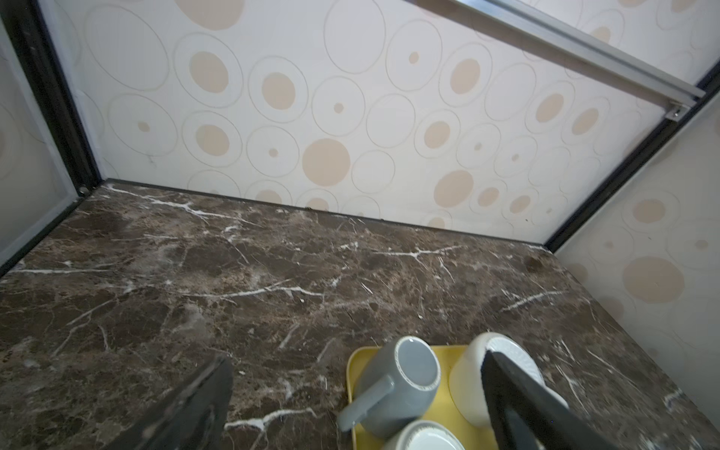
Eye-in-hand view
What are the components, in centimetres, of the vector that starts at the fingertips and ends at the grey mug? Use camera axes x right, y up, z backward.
(4.3, -9.5, -15.7)
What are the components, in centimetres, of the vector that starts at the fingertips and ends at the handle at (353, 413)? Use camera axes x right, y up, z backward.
(-0.2, -12.8, -16.2)
